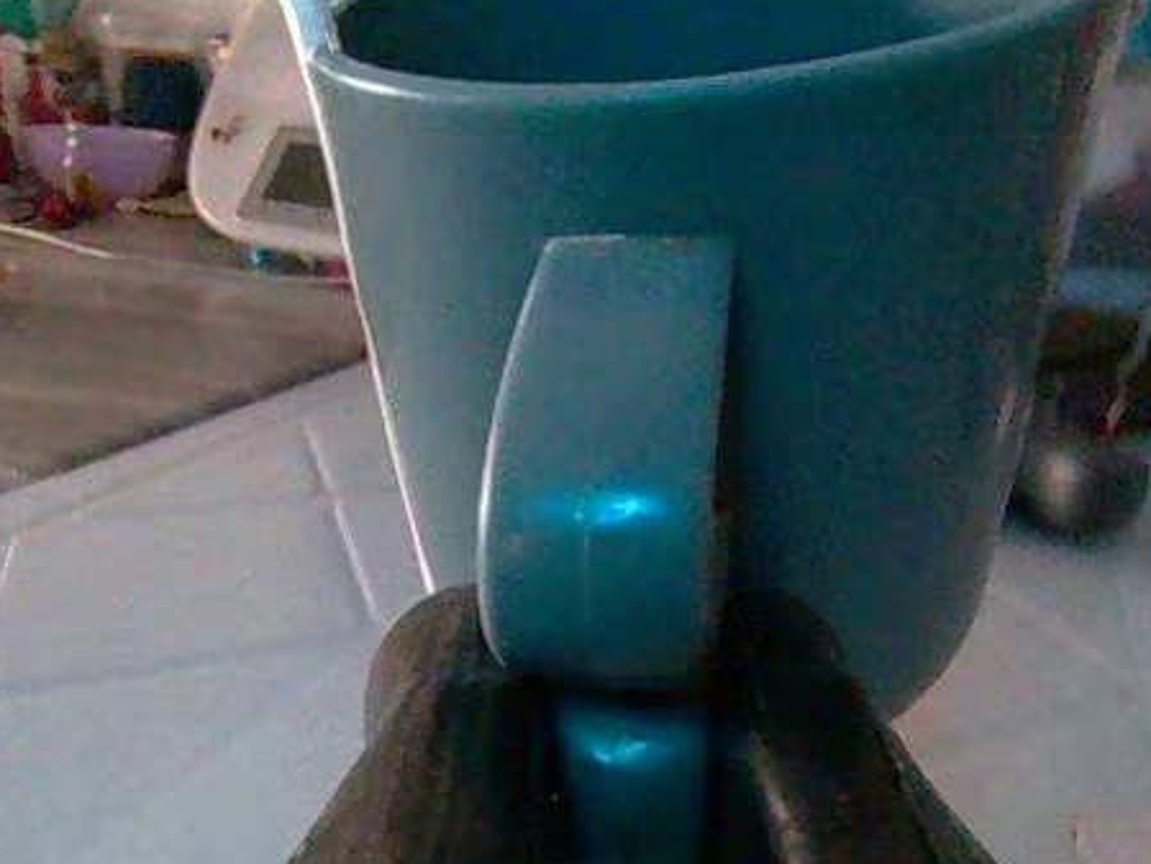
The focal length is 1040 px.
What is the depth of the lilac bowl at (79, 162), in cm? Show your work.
Real size ~ 13.3 cm
Endpoints: (28, 161), (174, 166)
Apparent size = sqrt((174 - 28)**2 + (166 - 161)**2) = 146 px
Distance from the camera = focal length * real size / apparent size = 1040 * 13.3 / 146 = 94.7 cm
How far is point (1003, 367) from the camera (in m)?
0.109
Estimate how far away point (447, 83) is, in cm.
8.6
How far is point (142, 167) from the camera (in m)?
0.942
